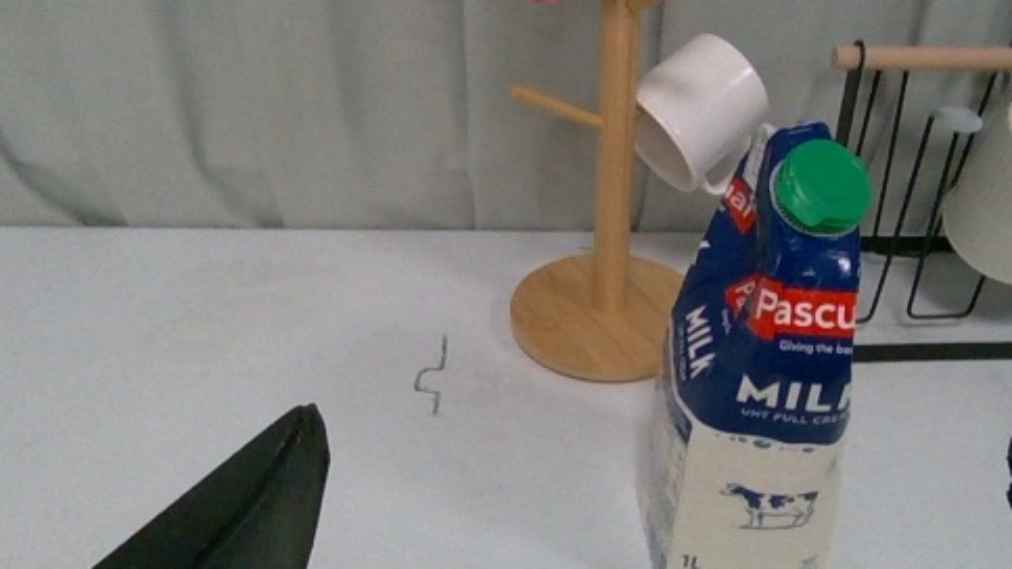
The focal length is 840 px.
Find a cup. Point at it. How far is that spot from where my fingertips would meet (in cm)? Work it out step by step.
Where the fingertips would meet: at (650, 414), depth: about 10.2 cm
Cup: at (705, 99), depth: about 46.6 cm
Ahead = object depth - fingertip depth = 46.6 - 10.2 = 36.4 cm
Right of the fingertips: about 6.3 cm
Down from the fingertips: about -9.9 cm
Distance = sqrt(ahead^2 + right^2 + down^2) = sqrt(36.4^2 + 6.3^2 + (-9.9)^2) = 38.2 cm
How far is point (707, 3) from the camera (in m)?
0.517
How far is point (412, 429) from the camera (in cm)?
45.9
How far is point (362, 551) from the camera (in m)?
0.391
